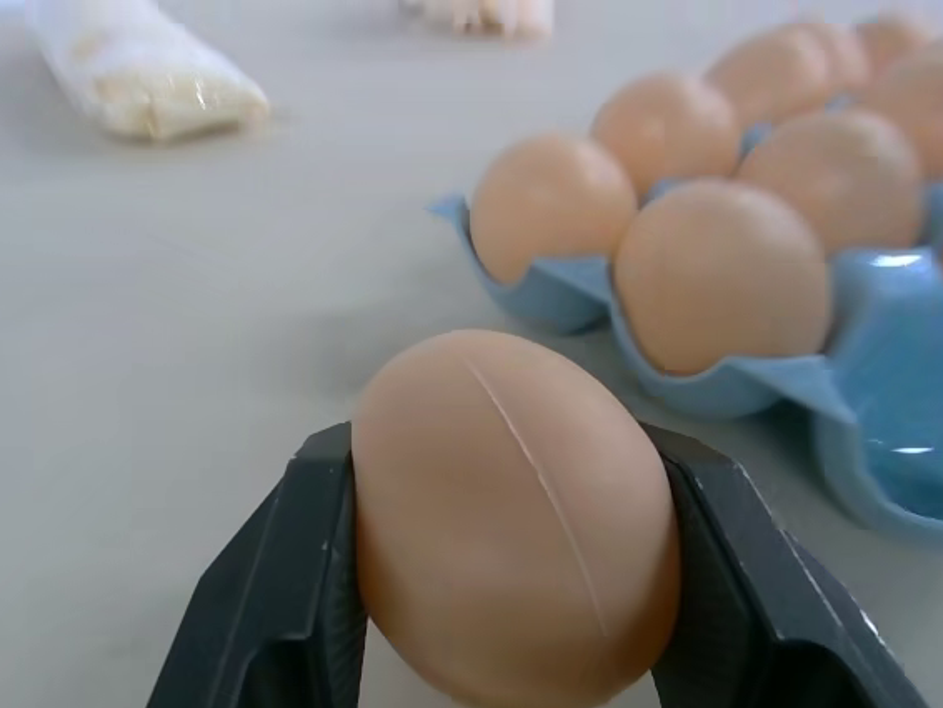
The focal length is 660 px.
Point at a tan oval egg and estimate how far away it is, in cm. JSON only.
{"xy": [520, 567], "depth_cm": 6.7}
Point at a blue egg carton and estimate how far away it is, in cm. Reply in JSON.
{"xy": [893, 392], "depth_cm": 12.4}
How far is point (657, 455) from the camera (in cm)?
7.8
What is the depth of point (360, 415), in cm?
8.3
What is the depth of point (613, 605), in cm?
6.7
